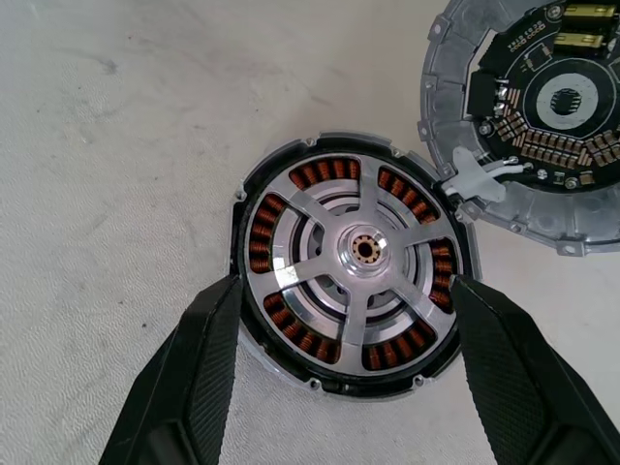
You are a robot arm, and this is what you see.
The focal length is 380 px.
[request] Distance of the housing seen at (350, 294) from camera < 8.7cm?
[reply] No.
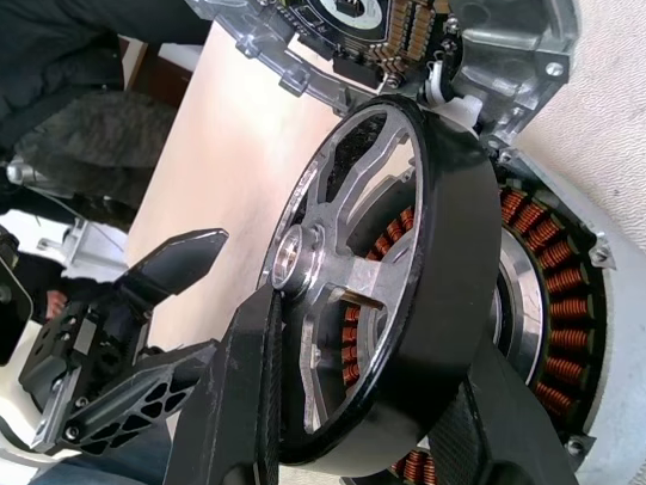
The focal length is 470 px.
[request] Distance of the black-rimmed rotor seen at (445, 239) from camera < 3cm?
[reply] No.
